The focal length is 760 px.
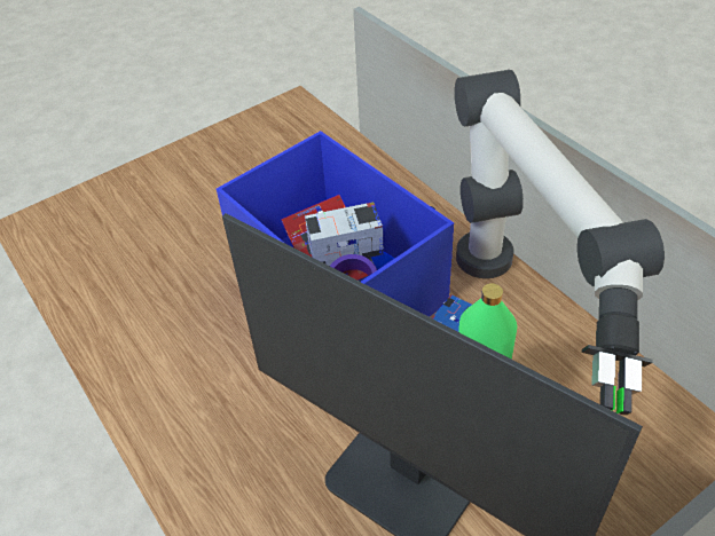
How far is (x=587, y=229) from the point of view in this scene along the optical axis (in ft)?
3.788

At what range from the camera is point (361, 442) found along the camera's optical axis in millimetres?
1300

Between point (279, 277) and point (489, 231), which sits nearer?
point (279, 277)

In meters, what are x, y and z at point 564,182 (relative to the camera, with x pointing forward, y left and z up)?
(1.215, -0.328, 0.136)

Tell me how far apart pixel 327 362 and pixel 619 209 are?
76.7 centimetres

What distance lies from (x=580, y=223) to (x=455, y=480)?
43.5cm

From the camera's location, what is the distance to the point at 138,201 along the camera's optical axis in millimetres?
1772

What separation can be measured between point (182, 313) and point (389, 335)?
2.218 feet

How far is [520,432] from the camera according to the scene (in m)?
0.936

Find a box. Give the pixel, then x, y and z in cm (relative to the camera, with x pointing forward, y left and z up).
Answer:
(345, 233), at (136.6, 2.2, 6.3)

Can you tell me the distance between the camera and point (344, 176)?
1.568 meters

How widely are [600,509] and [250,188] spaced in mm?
888

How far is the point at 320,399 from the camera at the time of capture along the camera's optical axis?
1240mm

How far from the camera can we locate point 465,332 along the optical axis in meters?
1.165

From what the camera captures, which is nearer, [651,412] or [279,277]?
[279,277]

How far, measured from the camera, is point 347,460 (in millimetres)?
1277

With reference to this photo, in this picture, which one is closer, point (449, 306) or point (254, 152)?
point (449, 306)

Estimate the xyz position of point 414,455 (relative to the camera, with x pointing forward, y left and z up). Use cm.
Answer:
(115.8, -8.6, -28.6)

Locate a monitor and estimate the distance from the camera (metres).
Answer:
(427, 408), 1.040 metres
